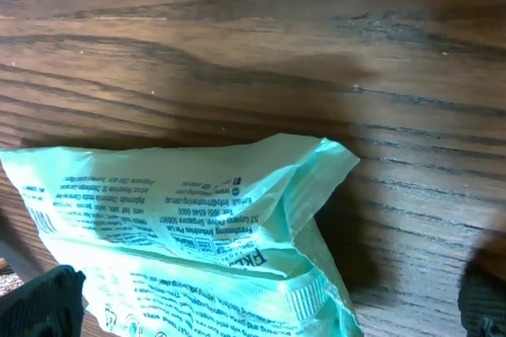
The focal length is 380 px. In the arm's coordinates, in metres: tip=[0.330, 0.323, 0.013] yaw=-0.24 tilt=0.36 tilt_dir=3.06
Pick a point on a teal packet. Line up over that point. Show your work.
Teal packet: pixel (182, 225)
Where the gripper would land: (282, 286)
Gap right in the image ≈ -0.020 m
Gap up in the image ≈ 0.021 m
Image right, in the arm's axes = (cos(yaw), sin(yaw)) = (cos(-0.24), sin(-0.24)) = (0.971, -0.238)
Image up, in the arm's axes = (-sin(yaw), cos(yaw)) = (0.238, 0.971)
Move = gap right · image right + gap up · image up = -0.020 · (0.971, -0.238) + 0.021 · (0.238, 0.971) = (-0.014, 0.025) m
Goal = tip + move = (0.330, 0.323) + (-0.014, 0.025) = (0.316, 0.348) m
Distance to move = √((-0.014)² + 0.025²) = 0.029 m
Lined up before moving (within 0.02 m)? 0.029 ≥ 0.02, so no
